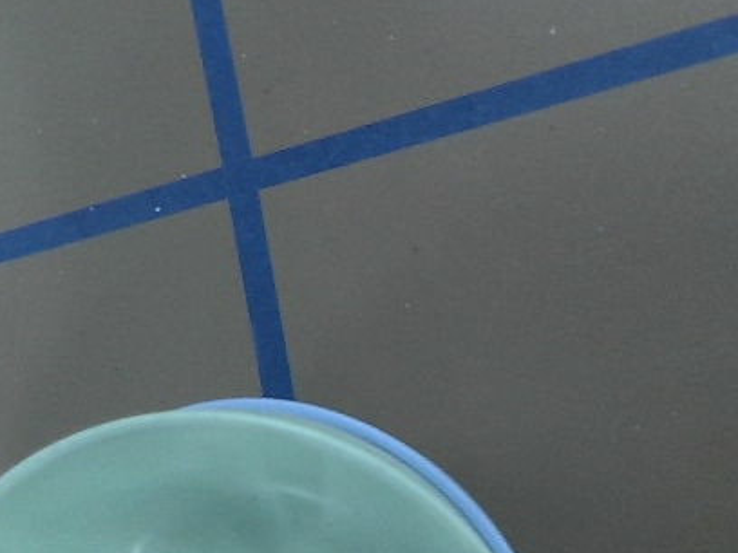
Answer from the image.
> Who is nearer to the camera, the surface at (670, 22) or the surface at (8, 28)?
the surface at (670, 22)
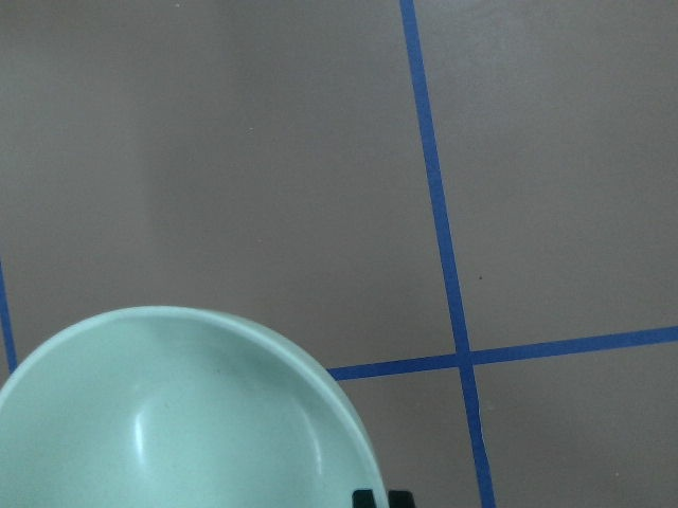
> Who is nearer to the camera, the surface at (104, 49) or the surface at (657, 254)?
the surface at (657, 254)
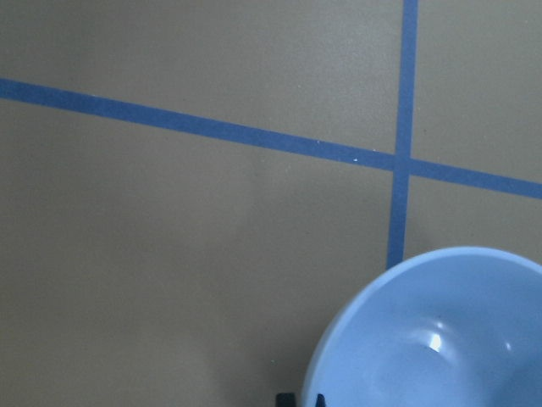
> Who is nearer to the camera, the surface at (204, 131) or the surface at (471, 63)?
the surface at (204, 131)
